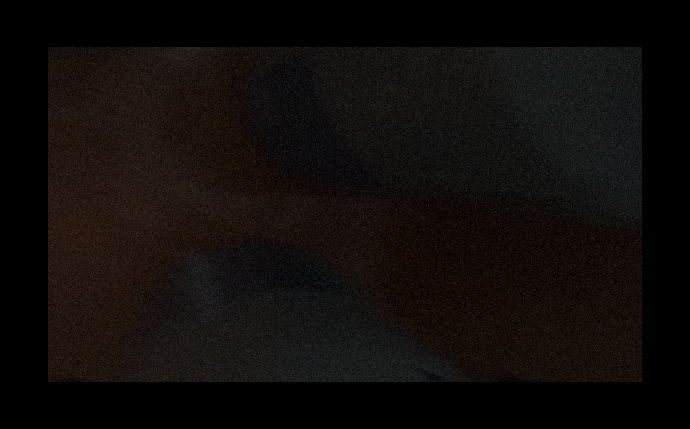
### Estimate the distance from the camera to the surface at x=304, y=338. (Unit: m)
0.081 metres

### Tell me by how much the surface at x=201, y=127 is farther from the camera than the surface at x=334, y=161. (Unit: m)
0.037 metres

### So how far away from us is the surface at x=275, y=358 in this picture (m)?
0.076 metres

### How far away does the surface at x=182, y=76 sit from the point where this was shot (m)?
0.171 metres

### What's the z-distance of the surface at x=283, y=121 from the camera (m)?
0.146 metres

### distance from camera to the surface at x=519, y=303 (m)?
0.151 metres

